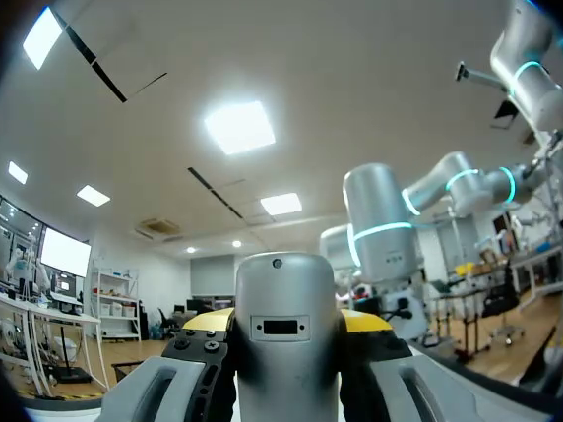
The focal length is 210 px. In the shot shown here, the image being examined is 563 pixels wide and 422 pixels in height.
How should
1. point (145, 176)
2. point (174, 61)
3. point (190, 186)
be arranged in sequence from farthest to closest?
point (190, 186)
point (145, 176)
point (174, 61)

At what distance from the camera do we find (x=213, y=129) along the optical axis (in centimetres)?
188.3

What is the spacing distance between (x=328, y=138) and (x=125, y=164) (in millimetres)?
2603

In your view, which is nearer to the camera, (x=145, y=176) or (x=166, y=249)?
(x=145, y=176)

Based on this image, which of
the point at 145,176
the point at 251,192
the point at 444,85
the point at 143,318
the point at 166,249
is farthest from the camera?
the point at 166,249

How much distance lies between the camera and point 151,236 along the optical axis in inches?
169.56

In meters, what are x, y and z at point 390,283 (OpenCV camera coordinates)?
(0.156, 0.104, 0.257)

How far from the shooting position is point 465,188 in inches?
16.32

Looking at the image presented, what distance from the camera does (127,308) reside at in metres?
3.27

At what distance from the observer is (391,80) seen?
1498 millimetres

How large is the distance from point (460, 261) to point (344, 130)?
409.1 centimetres

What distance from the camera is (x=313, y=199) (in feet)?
11.63

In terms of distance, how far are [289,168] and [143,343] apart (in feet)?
14.83

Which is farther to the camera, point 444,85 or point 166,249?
point 166,249

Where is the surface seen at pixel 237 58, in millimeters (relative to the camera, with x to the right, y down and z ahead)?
(-365, -1230, 1323)

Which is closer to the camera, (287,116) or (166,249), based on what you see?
(287,116)

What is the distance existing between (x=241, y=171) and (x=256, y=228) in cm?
187.8

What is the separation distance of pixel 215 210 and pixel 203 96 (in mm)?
2271

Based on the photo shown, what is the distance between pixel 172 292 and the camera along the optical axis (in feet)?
16.01

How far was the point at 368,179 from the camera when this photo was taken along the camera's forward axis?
0.30 metres

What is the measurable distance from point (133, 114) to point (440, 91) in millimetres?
3197

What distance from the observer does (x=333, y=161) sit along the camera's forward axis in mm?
2667

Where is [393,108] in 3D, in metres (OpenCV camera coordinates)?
(1.182, -1.126, 1.823)
